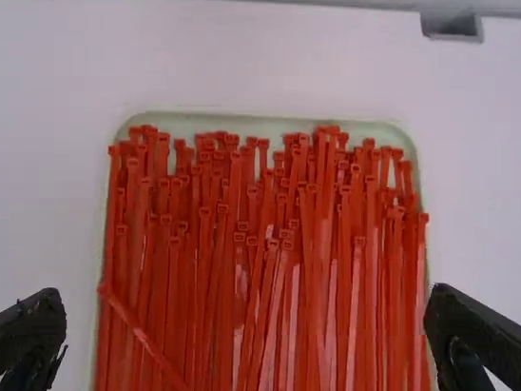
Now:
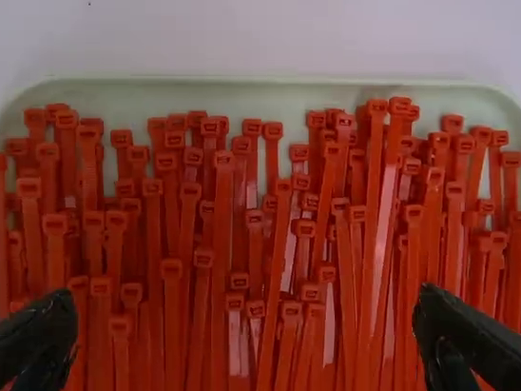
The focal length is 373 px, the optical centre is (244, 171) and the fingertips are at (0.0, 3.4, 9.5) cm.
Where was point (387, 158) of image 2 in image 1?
[328, 160]
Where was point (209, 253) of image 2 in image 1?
[226, 205]
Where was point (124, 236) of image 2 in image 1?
[179, 193]
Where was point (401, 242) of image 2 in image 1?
[338, 207]
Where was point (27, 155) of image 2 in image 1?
[131, 148]
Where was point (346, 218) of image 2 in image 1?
[305, 191]
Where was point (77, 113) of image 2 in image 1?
[157, 129]
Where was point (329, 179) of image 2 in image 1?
[295, 170]
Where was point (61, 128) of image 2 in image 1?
[149, 136]
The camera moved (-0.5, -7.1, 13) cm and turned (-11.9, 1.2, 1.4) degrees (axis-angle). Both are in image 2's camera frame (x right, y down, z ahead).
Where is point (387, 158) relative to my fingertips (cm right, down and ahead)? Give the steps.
Match in image 1: (328, 160)
Lens distortion: small
With the camera's turn undone = (328, 160) rotated by (11.9, -1.2, -1.4) degrees = (321, 79)
Parallax in y = 79 - 158 = -79 px
Pixels from centre = 79 - 171 = -92 px
Depth = (focal length * move down - pixels from centre * move ahead) / parallax = (373 * (-7.1) - (-92) * 13) / (-79) = (-2648.3 - (-1196)) / (-79) = -1452.3 / (-79) = 18.4 cm
Right of the camera = (x - centre x) * depth / focal length = (387 - 244) * 18.4 / 373 = 7.1 cm
Down from the camera = (y - centre y) * depth / focal length = (158 - 171) * 18.4 / 373 = -0.6 cm
From the fingertips = (right, down, depth) - fingertips = (7.1, -0.6, 18.4) - (0.0, 3.4, 9.5) = (7.1, -4.0, 8.9) cm
If I closed now, would that point be between the fingertips? no
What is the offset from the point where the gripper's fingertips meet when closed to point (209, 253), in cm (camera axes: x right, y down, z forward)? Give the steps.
Match in image 1: (226, 205)
Lens distortion: small
With the camera's turn undone = (226, 205) rotated by (11.9, -1.2, -1.4) degrees = (218, 128)
Parallax in y = 128 - 253 = -125 px
Pixels from centre = 128 - 171 = -43 px
Depth = (focal length * move down - pixels from centre * move ahead) / parallax = (373 * (-7.1) - (-43) * 13) / (-125) = (-2648.3 - (-559)) / (-125) = -2089.3 / (-125) = 16.7 cm
Right of the camera = (x - centre x) * depth / focal length = (209 - 244) * 16.7 / 373 = -1.6 cm
Down from the camera = (y - centre y) * depth / focal length = (253 - 171) * 16.7 / 373 = 3.7 cm
From the fingertips = (right, down, depth) - fingertips = (-1.6, 3.7, 16.7) - (0.0, 3.4, 9.5) = (-1.6, 0.3, 7.2) cm
If I closed now, would that point be between the fingertips? no
